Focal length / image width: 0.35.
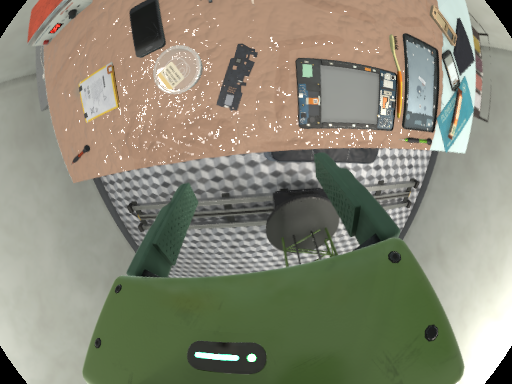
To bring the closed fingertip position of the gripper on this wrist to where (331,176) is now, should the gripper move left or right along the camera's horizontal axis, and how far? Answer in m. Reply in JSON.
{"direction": "right", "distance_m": 0.049}

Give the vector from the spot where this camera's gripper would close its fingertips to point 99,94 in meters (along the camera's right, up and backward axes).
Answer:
(-0.312, 0.186, -0.080)

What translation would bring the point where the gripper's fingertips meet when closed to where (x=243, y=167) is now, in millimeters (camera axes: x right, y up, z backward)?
(-78, 149, -1012)

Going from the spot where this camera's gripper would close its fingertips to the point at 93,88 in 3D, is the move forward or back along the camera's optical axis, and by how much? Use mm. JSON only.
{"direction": "forward", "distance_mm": 70}

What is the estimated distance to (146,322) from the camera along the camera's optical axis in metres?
0.036

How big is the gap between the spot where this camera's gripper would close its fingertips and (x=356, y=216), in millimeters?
88

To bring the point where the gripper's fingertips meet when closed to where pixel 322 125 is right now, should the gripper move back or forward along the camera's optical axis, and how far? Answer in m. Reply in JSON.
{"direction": "forward", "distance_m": 0.139}

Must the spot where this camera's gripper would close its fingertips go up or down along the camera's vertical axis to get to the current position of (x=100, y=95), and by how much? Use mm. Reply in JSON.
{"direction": "up", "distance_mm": 184}

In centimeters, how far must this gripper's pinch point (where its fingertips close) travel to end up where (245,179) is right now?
106.4

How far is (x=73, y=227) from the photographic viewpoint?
2.693ft

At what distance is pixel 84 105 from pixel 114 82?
0.107 metres

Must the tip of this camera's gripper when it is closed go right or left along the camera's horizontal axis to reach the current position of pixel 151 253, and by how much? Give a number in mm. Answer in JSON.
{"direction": "left", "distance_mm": 55}

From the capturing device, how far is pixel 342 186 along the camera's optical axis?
9.1 cm

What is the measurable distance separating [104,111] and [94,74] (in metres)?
0.089

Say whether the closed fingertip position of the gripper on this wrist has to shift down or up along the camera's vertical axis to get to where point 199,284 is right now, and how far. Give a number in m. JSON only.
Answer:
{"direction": "down", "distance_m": 0.038}

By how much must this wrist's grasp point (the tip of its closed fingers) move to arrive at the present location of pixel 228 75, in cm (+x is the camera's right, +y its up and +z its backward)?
(-4.0, 17.4, -9.5)

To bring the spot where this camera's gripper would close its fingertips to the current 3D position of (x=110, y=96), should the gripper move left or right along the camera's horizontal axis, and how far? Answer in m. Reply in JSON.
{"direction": "left", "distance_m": 0.280}

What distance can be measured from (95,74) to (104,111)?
0.088 meters

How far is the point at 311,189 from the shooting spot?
119.8 centimetres

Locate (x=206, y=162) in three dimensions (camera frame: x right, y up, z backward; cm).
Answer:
(-32.3, 19.2, -113.2)
